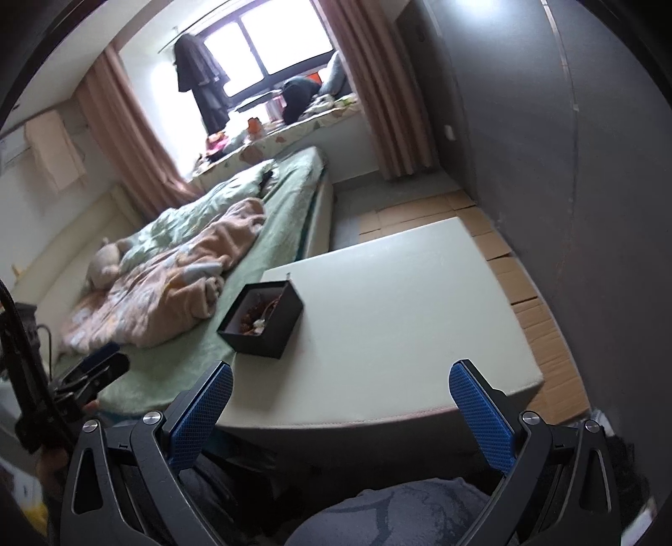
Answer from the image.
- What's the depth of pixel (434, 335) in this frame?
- Somewhere near 0.312 metres.
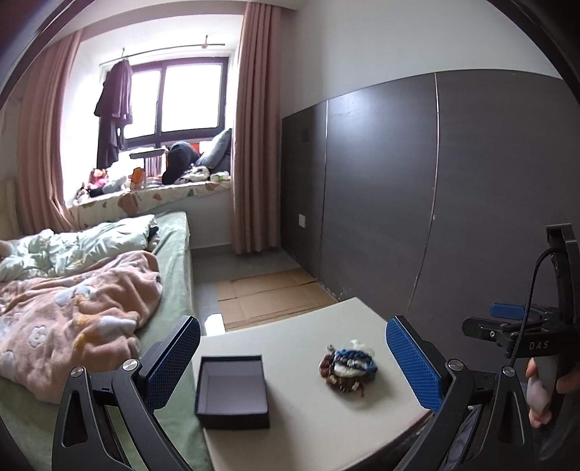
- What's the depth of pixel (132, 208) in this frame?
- Somewhere near 1.427 metres.
